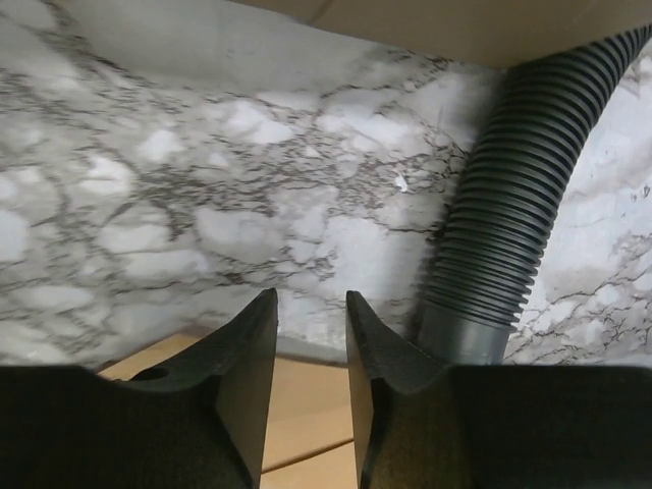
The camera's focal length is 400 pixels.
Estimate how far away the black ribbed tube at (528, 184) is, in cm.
18.4
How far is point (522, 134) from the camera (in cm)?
18.1
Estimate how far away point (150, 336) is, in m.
0.172
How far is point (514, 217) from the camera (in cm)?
17.6
